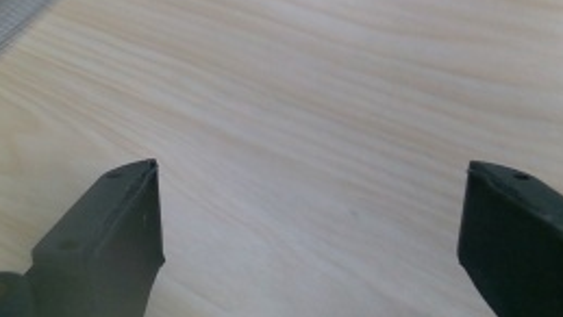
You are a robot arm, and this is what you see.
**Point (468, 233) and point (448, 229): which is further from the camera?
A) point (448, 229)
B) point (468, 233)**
A

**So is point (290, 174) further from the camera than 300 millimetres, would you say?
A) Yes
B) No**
B

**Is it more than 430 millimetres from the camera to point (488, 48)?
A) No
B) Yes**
A

